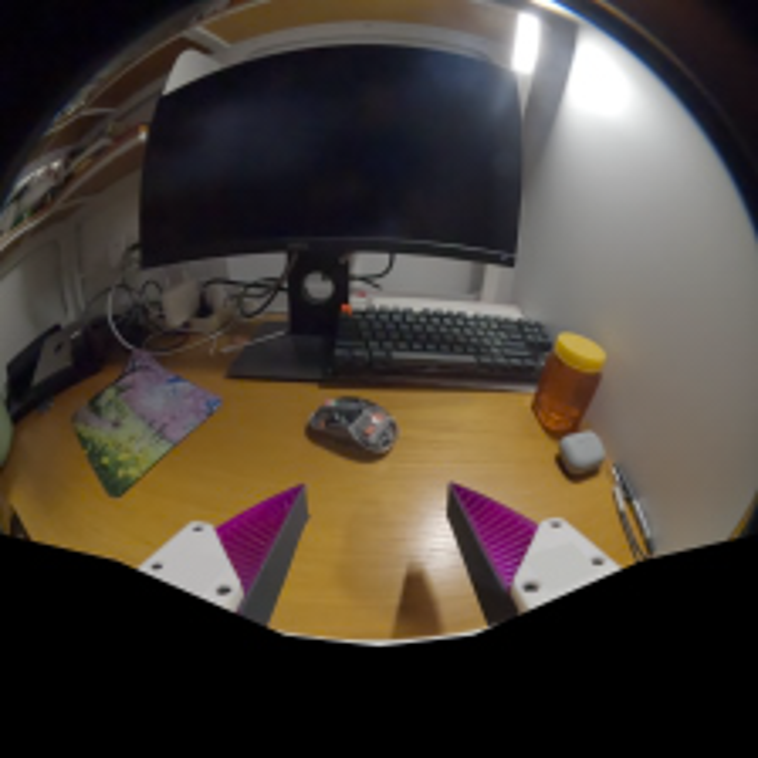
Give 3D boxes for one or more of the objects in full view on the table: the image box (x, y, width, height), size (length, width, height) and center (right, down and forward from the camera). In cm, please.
1. computer mouse: [308, 396, 91, 61]; [9.1, 5.1, 3.2]; [-2.7, 5.3, 32.0] cm

